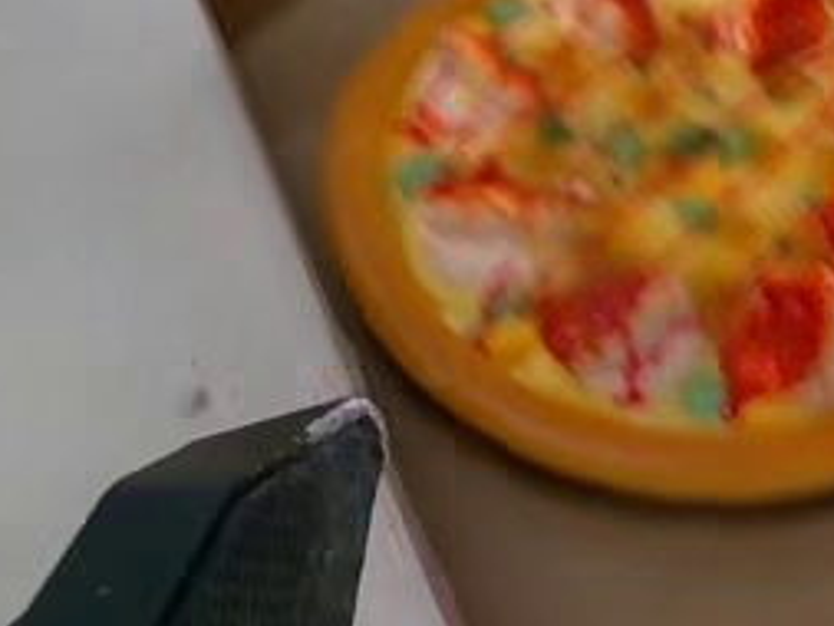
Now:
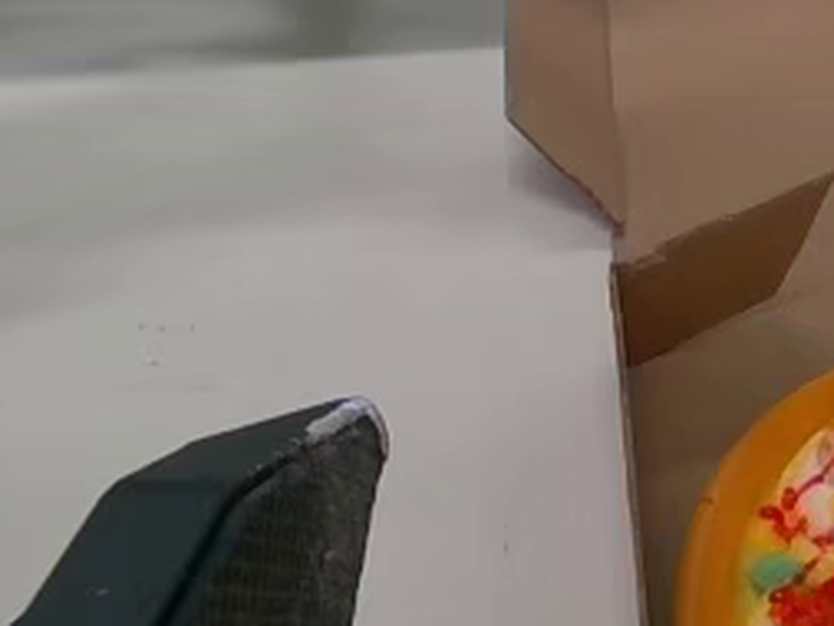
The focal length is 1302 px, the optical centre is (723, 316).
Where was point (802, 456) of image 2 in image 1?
[422, 66]
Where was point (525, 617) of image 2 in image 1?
[179, 290]
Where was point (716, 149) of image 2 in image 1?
out of view
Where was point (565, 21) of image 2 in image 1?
out of view
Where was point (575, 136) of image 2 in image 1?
out of view
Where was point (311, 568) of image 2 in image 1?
on the gripper
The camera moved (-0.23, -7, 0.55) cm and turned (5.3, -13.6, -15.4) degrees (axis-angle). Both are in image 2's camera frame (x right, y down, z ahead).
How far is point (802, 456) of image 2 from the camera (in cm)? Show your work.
Match in image 1: (422, 66)
Lens distortion: small
Corrected for the turn = (422, 66) rotated by (-5.3, 13.6, 15.4) degrees = (793, 164)
Shift in y = 164 − 456 = -292 px
Pixels from centre = 164 − 316 = -152 px
Depth = (focal length × move down − pixels from centre × move ahead) ÷ shift = (1302 × (-7) − (-152) × 0.55) ÷ (-292) = (-9114 − (-83.6)) ÷ (-292) = -9030.4 ÷ (-292) = 30.9 cm
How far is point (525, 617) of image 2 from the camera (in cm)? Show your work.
Match in image 1: (179, 290)
Lens distortion: small
Corrected for the turn = (179, 290) rotated by (-5.3, 13.6, 15.4) degrees = (521, 313)
Shift in y = 313 − 617 = -304 px
Pixels from centre = 313 − 316 = -3 px
Depth = (focal length × move down − pixels from centre × move ahead) ÷ shift = (1302 × (-7) − (-3) × 0.55) ÷ (-304) = (-9114 − (-1.65)) ÷ (-304) = -9112.35 ÷ (-304) = 30.0 cm
